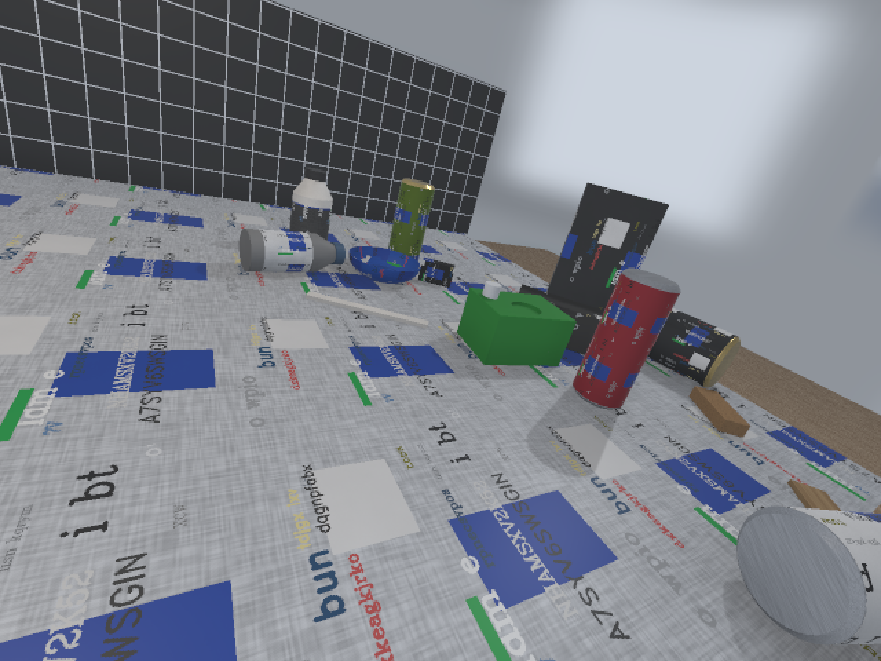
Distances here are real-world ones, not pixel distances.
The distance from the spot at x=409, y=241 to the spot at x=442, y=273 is 7.5 cm.
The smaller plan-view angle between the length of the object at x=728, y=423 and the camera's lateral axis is 85°.
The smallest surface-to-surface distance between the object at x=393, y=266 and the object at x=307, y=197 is 5.1 cm.
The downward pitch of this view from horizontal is 24°.
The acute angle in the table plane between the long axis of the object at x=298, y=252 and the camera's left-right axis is 38°.
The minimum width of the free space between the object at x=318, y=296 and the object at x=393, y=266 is 8.5 cm.
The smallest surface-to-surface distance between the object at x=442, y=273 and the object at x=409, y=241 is 2.9 cm.
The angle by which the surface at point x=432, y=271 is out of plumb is 0°.
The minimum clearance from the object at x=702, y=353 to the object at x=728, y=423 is 2.2 cm.
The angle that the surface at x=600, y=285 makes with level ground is 90°.
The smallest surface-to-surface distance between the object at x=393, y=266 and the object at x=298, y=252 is 1.1 cm.
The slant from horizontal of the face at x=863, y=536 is 5°.
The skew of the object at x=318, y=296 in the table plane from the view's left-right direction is 3°.
